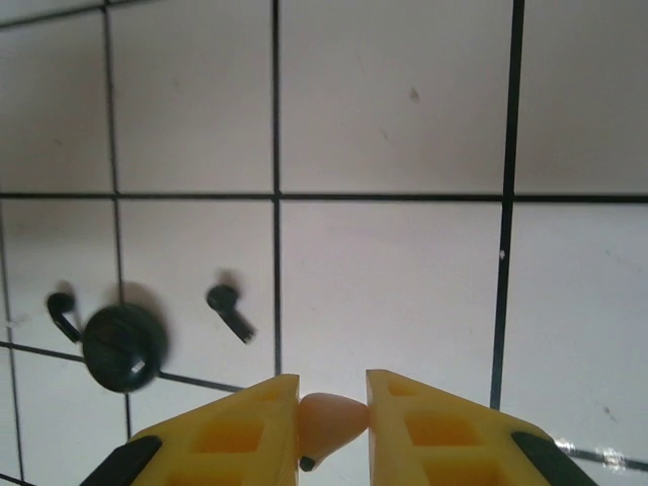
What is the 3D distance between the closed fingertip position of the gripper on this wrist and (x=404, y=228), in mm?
94

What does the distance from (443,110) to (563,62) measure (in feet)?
0.144

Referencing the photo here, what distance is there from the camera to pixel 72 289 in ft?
0.790

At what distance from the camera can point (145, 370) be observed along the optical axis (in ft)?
0.685

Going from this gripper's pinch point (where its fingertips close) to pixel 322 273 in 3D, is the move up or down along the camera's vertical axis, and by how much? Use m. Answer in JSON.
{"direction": "up", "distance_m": 0.022}

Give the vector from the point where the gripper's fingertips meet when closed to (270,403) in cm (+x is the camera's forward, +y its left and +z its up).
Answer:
(-1.9, 1.2, 0.5)

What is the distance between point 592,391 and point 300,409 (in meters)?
0.128

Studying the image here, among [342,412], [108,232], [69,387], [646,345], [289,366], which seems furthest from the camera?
[69,387]

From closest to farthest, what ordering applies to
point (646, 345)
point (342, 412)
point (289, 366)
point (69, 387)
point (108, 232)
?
point (342, 412)
point (646, 345)
point (289, 366)
point (108, 232)
point (69, 387)

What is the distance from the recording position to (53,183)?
23.7cm

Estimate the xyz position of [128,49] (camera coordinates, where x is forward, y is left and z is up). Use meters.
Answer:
(0.208, 0.103, 0.104)

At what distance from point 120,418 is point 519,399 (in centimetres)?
22.1

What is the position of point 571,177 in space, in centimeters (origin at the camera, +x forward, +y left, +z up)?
(14.7, -9.2, 2.6)

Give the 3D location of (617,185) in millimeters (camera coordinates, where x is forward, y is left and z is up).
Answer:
(143, -106, 22)

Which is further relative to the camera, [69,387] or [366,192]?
[69,387]

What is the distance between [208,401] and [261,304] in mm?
67

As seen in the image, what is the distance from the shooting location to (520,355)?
0.525 ft

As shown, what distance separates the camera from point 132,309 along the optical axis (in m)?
0.215

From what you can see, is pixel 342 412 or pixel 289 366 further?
pixel 289 366

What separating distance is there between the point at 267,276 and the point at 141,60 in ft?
0.429

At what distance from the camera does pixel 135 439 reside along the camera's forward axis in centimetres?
6.4

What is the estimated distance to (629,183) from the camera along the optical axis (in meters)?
0.141

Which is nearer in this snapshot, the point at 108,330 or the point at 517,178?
the point at 517,178

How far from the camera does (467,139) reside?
6.21 inches

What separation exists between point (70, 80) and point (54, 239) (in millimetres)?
94

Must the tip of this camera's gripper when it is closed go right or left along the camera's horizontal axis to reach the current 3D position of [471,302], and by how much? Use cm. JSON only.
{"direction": "right", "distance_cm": 5.9}

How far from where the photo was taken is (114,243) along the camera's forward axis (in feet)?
0.740
